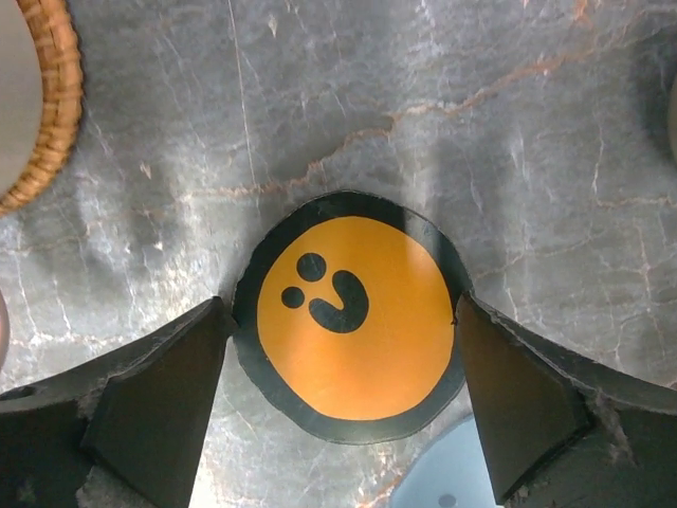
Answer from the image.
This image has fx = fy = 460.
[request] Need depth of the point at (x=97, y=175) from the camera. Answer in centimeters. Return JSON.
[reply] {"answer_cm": 14}
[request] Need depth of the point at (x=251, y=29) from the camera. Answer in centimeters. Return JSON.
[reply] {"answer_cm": 13}
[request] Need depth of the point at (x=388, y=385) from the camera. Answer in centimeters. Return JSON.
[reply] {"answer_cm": 16}
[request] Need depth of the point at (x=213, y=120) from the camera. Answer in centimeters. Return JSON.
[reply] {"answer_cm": 14}
